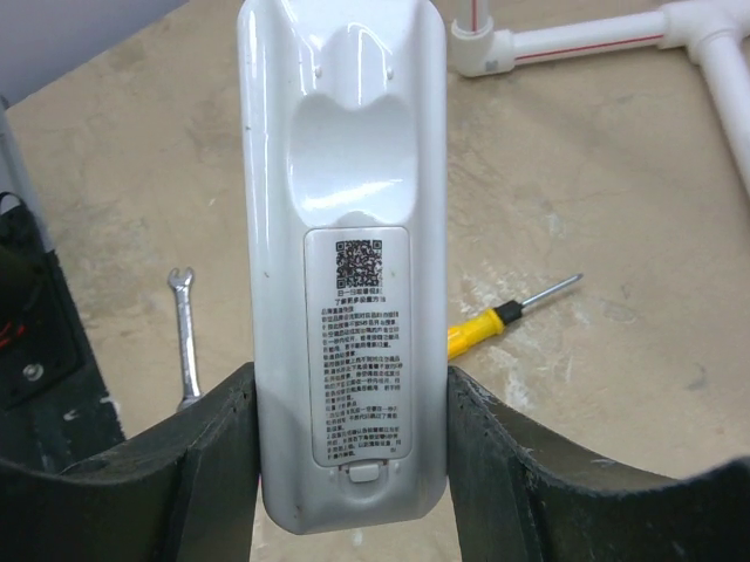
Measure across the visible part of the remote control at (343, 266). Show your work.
Physical size: about 4.6 cm
Endpoints: (249, 267), (445, 266)
Size in pixels = sqrt((445 - 249)^2 + (267 - 266)^2) = 196 px
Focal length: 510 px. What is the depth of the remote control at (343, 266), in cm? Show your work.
Depth = focal length * physical size / size in pixels = 510 * 4.6 / 196 = 12.0 cm
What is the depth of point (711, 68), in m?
0.384
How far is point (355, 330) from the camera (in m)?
0.117
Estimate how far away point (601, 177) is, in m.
0.384
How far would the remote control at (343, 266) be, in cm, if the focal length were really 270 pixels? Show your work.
Depth = focal length * physical size / size in pixels = 270 * 4.6 / 196 = 6.3 cm
